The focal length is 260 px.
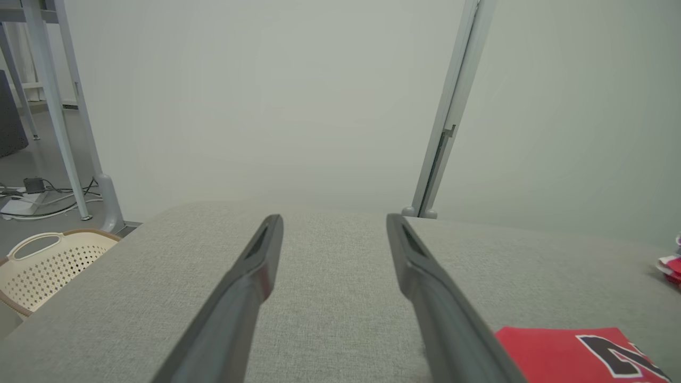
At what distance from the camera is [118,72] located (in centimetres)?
65.7

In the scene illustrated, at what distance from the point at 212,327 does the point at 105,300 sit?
30.0 centimetres

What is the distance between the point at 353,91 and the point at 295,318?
597mm

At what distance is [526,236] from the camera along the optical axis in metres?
0.474

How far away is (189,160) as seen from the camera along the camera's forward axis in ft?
2.518

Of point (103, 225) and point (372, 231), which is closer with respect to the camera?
point (372, 231)

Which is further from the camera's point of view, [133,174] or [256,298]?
[133,174]

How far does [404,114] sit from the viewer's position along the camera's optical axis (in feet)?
2.309

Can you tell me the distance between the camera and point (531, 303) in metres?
0.297

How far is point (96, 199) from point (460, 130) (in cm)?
152.1

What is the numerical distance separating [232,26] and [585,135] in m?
0.991

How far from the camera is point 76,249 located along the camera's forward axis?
709 mm

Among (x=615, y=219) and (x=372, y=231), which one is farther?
(x=615, y=219)

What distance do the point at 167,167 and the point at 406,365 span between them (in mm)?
847

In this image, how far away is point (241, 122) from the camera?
71.7 cm

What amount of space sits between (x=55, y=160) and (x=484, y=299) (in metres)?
2.080

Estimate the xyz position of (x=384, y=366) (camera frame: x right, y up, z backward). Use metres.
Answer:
(0.036, -0.138, -0.216)

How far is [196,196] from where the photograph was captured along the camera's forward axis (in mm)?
819

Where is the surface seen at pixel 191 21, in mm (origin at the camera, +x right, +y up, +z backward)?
(-363, 442, -608)

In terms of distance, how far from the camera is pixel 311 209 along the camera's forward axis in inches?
18.90

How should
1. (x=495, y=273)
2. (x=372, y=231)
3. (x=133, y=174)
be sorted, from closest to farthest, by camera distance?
(x=495, y=273) → (x=372, y=231) → (x=133, y=174)

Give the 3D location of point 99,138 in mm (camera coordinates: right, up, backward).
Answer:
(-719, 194, -739)

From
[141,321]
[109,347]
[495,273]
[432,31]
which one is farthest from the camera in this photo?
[432,31]
